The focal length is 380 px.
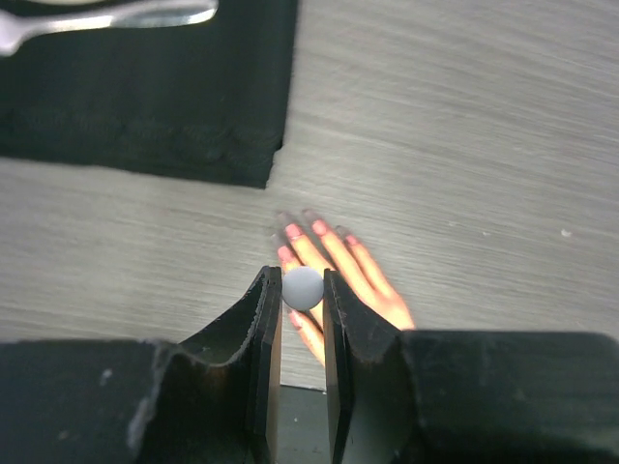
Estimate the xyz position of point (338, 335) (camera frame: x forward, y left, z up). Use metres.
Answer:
(0.086, -0.006, -0.023)

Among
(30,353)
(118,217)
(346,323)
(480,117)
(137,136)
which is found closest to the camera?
(30,353)

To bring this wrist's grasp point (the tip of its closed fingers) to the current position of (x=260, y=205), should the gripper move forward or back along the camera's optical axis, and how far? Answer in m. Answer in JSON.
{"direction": "forward", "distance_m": 0.155}

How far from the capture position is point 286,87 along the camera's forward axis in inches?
11.08

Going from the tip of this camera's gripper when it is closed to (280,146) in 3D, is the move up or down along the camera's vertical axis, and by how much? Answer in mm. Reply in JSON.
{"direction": "up", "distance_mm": 84}

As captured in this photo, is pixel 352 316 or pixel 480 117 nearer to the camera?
pixel 352 316

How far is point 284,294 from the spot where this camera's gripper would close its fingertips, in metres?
0.010

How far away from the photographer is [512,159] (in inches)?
12.82

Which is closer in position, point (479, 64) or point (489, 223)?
point (479, 64)

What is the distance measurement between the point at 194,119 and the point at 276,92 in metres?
0.062

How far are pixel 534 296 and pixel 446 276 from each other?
0.093 metres

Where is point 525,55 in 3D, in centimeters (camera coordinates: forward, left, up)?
(31.0, -17.8, 14.7)

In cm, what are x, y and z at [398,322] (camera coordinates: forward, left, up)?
(30.8, -7.2, -7.2)

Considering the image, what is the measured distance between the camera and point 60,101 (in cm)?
26.1

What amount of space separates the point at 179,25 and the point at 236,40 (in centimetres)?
4.0

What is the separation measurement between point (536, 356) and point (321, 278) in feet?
0.398

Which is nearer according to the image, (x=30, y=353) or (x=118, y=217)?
(x=30, y=353)

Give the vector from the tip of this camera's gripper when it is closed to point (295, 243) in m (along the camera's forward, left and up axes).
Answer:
(0.144, 0.008, 0.011)

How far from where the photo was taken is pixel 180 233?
29.9cm

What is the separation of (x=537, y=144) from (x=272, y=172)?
230 millimetres

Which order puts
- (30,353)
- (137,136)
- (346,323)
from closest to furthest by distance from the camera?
(30,353) < (346,323) < (137,136)

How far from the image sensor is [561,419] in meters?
0.030

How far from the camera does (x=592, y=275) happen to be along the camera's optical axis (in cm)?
35.9

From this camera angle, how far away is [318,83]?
0.292 m

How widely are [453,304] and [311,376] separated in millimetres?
143

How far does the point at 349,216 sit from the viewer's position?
12.41 inches

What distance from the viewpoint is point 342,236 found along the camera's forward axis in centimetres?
31.5
